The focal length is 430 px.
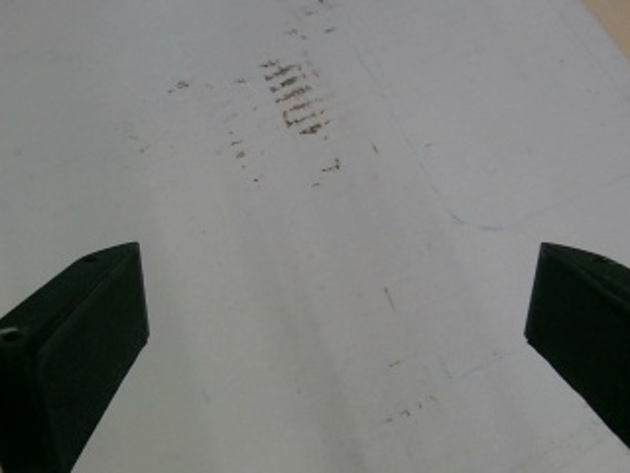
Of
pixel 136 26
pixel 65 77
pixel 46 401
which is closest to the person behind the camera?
pixel 46 401

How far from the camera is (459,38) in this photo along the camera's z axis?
34.8 centimetres

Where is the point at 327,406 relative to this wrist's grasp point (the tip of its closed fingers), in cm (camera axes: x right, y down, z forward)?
(0.3, 9.3, 13.6)

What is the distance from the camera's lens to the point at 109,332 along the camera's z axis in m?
0.076

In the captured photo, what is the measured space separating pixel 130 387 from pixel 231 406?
0.060 metres

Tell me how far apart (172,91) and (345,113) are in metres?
0.130

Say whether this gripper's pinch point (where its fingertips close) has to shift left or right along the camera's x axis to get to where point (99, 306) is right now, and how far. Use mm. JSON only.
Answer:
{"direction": "left", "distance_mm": 42}

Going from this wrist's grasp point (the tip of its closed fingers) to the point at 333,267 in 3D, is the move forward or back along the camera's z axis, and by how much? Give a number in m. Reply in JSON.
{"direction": "forward", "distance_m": 0.164}

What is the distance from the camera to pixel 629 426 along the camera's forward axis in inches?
2.91

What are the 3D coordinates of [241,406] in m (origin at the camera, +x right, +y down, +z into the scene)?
(-0.043, 0.099, 0.245)

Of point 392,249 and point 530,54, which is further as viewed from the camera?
point 530,54

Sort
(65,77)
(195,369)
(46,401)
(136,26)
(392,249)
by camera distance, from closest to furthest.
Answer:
1. (46,401)
2. (195,369)
3. (392,249)
4. (65,77)
5. (136,26)

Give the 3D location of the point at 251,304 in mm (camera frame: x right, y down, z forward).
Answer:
(-40, 42, 265)

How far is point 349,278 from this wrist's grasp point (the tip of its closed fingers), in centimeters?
16.5

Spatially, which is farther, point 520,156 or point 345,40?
point 345,40

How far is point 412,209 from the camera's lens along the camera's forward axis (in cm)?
29.4

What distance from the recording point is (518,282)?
0.282 meters

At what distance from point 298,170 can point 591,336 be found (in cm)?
23.6

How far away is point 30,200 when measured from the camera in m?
0.278

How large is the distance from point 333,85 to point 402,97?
0.053 m

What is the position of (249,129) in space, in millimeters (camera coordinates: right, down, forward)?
(-48, -77, 307)

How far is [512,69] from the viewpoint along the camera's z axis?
1.119ft

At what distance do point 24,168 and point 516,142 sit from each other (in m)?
0.350

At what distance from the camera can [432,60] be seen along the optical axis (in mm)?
339

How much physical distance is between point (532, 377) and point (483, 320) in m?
0.043

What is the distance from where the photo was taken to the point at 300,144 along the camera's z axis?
1.001 ft

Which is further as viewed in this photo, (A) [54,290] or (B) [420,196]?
(B) [420,196]
